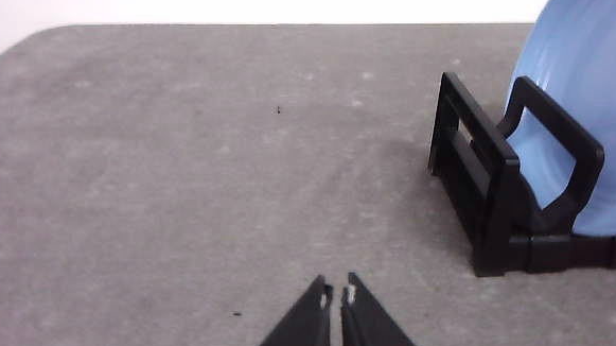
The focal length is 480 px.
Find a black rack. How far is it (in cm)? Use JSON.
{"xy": [514, 235], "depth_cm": 28.1}
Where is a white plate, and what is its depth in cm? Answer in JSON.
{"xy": [592, 51], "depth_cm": 33.4}
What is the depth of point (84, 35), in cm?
66.5
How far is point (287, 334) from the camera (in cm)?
9.1
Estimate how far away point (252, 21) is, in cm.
69.6
